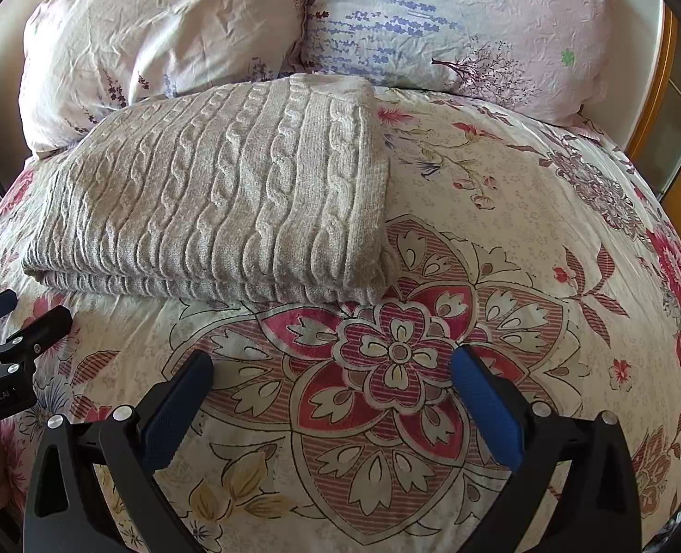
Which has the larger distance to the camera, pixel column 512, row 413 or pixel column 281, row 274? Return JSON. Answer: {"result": "pixel column 281, row 274"}
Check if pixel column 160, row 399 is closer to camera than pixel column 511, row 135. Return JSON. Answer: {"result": true}
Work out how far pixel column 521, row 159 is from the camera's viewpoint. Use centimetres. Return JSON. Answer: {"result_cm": 20.8}
